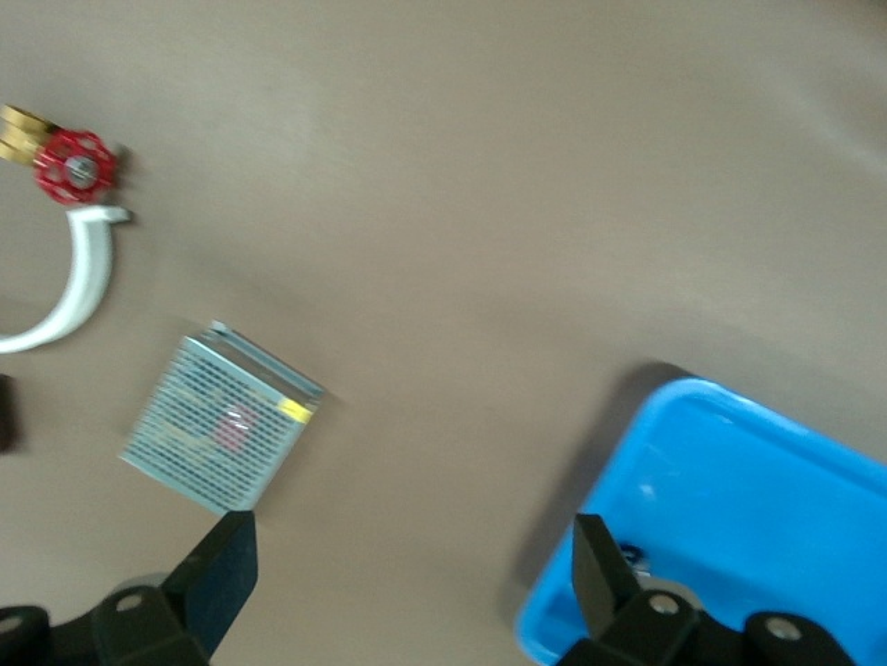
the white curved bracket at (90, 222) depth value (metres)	0.374
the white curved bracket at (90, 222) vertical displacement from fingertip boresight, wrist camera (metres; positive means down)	-0.125
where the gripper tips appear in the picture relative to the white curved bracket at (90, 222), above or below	below
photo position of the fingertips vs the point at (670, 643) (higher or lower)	higher
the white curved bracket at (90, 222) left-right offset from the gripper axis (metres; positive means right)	-0.241
